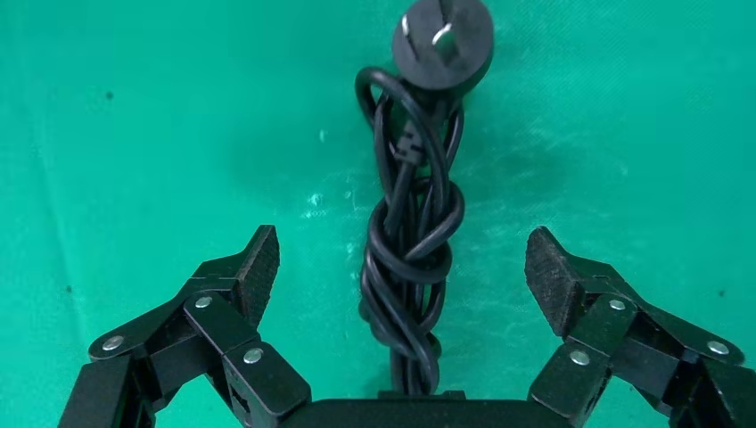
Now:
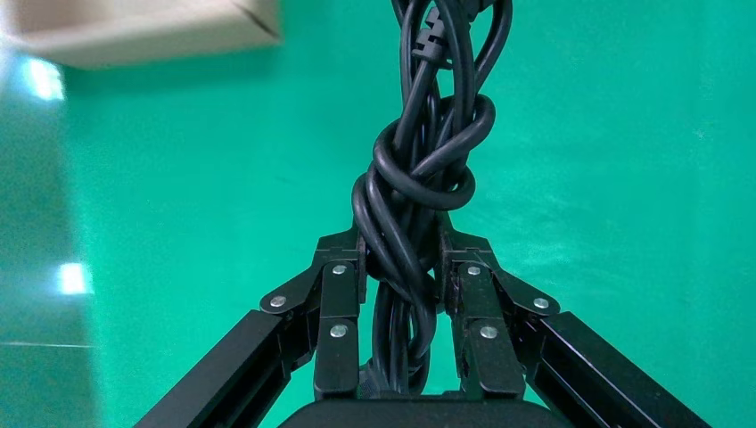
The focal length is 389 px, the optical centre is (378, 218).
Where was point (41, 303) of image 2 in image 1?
out of view
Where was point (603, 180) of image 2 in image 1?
[609, 93]
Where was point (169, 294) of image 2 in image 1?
out of view
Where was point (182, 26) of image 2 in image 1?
out of view
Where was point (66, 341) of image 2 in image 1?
out of view
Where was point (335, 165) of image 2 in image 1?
[178, 64]
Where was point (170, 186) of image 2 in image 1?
out of view
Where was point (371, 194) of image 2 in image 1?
moved
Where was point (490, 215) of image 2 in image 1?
hidden
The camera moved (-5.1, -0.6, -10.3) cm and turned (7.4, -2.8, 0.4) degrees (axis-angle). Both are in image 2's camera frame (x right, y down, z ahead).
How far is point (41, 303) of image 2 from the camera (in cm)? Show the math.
Match in image 1: out of view, so can't triangulate
Estimated depth ≈ 34.6 cm
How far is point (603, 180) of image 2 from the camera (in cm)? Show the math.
Match in image 1: (609, 93)
Lens distortion: small
With the camera's turn undone = (609, 93) rotated by (-7.4, 2.8, -0.4) degrees = (627, 142)
Disparity in y = 142 - 180 = -38 px
Pixels from centre = 142 - 218 = -76 px
Depth = (focal length × move down - pixels from centre × move ahead) / disparity = (389 × (-0.6) - (-76) × (-10.3)) / (-38) = (-233.4 - 782.8) / (-38) = -1016.2 / (-38) = 26.7 cm
